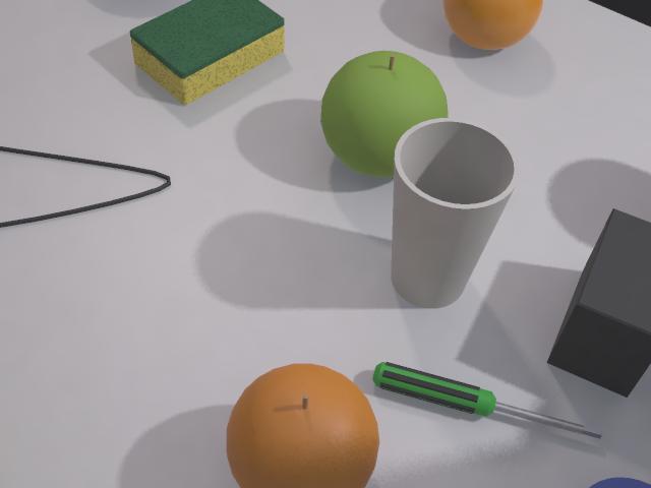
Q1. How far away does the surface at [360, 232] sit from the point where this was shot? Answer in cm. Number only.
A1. 54.0

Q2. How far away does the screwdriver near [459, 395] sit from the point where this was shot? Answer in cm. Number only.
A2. 45.5

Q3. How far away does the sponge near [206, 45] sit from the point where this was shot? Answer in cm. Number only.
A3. 59.9

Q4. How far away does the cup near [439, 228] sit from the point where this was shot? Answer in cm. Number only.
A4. 43.6

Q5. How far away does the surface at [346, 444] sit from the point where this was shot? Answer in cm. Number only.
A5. 38.2

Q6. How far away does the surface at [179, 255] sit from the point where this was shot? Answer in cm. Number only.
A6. 52.1

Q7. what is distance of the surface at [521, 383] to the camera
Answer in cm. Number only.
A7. 47.8

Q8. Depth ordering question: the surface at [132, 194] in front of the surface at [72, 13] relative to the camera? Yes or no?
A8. Yes

